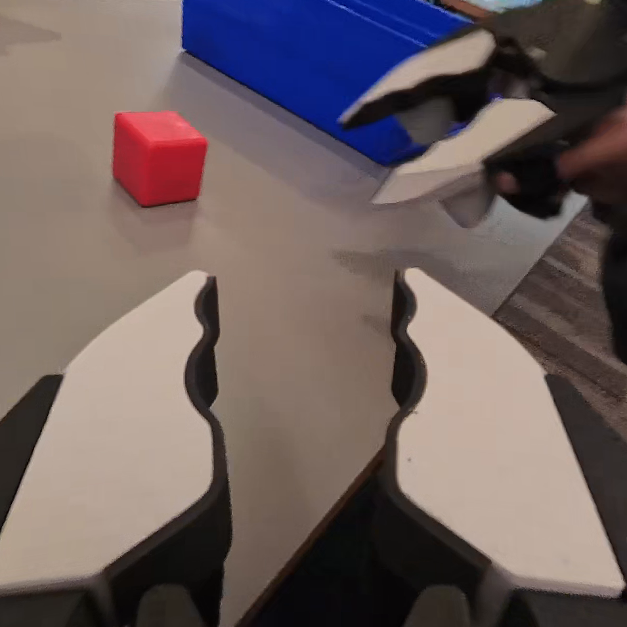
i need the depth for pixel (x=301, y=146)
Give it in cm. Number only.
45.4
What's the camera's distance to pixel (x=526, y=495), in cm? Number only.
7.1
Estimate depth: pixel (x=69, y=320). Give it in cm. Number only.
23.5
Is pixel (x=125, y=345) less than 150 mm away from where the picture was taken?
Yes.
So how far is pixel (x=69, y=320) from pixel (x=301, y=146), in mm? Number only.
281
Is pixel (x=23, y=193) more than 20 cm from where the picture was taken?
Yes.
